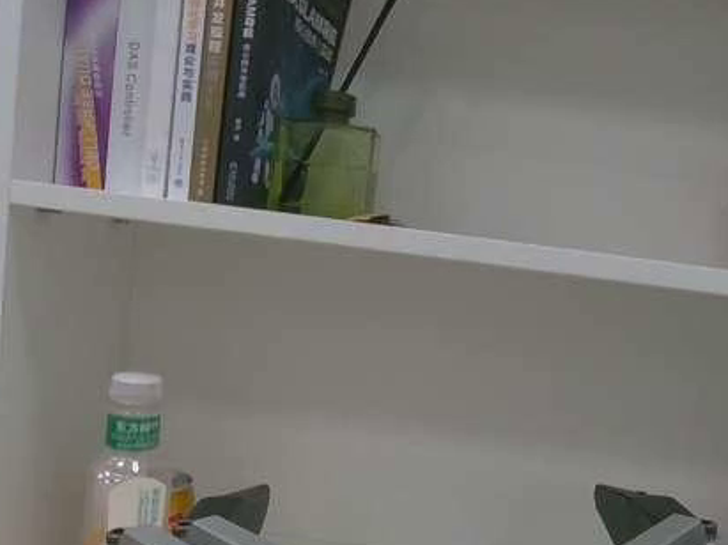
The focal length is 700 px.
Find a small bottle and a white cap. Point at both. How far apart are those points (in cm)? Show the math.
Small bottle: pixel (124, 498), depth ≈ 54.3 cm
White cap: pixel (133, 390), depth ≈ 54.6 cm
Difference in the image plane ≈ 8.4 cm
Depth difference = 54.6 − 54.3 = 0.3 cm
Total distance = √(difference in the image plane² + depth difference²) = √(8.4² + 0.3²) = 8.4 cm
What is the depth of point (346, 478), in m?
0.779
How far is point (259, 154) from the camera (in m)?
0.586
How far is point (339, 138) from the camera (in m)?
0.614
